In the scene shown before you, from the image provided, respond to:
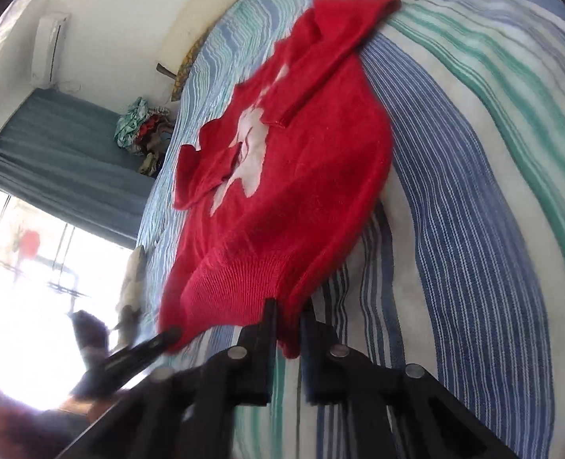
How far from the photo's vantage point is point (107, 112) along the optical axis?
6.048 feet

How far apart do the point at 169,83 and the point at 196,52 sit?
1.997 feet

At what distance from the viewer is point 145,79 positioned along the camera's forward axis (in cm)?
160.9

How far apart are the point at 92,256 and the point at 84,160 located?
848 millimetres

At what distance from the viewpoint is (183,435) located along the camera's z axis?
0.128 ft

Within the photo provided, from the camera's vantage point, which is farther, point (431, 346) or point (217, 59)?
point (217, 59)

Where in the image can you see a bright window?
(13, 286)

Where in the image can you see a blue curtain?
[64,148]

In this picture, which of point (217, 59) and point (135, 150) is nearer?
point (217, 59)

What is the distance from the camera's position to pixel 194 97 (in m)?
1.22

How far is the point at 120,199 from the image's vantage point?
5.368ft

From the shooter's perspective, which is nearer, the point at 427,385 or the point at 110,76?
the point at 427,385

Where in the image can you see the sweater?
(301, 175)

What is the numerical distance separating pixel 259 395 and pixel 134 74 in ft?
8.05

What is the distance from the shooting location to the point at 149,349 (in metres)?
0.20

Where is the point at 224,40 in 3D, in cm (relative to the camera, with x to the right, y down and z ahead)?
(-34.2, -111.2, 107.2)

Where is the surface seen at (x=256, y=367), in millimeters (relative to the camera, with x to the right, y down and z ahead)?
(-9, 46, 72)

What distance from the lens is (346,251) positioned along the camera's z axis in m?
0.11

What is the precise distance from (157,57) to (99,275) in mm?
1919

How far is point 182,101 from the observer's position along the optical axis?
1.35 metres
